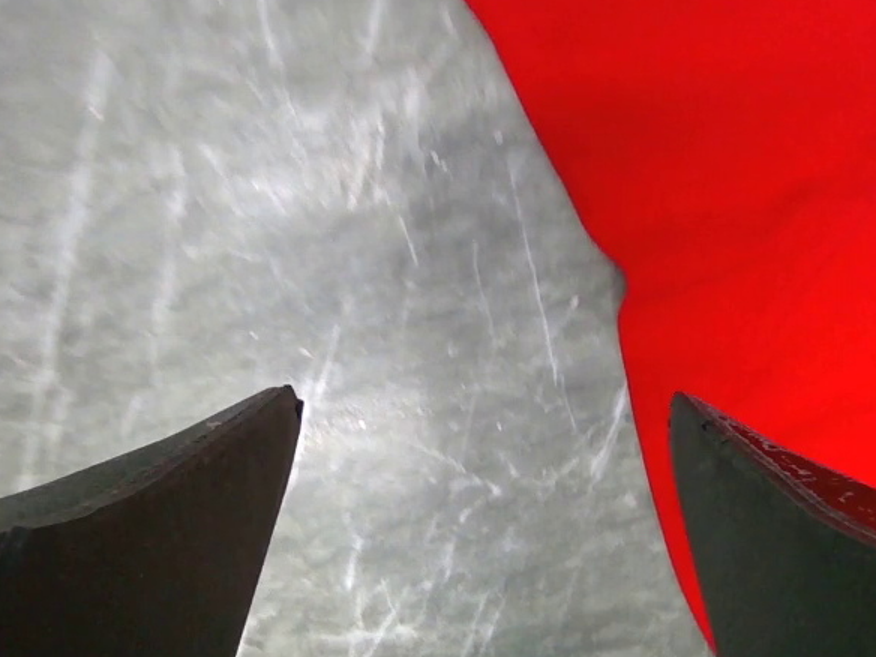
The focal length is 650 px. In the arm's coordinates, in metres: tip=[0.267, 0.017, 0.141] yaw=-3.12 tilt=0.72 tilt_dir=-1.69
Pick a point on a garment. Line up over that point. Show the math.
Garment: pixel (842, 137)
Going straight down, the gripper lands at: (457, 317)
Offset right in the image ≈ 0.165 m
Offset up in the image ≈ 0.076 m
Image right, in the arm's axes = (cos(yaw), sin(yaw)) = (cos(-3.12), sin(-3.12)) = (-1.000, -0.022)
Image up, in the arm's axes = (-sin(yaw), cos(yaw)) = (0.022, -1.000)
Move = offset right * image right + offset up * image up = 0.165 * (-1.000, -0.022) + 0.076 * (0.022, -1.000) = (-0.163, -0.080) m
Goal = tip + move = (0.267, 0.017) + (-0.163, -0.080) = (0.104, -0.063) m
Length of the move = sqrt((-0.163)^2 + (-0.080)^2) = 0.182 m
Already lined up (within 0.02 m)? 0.182 >= 0.02, so no
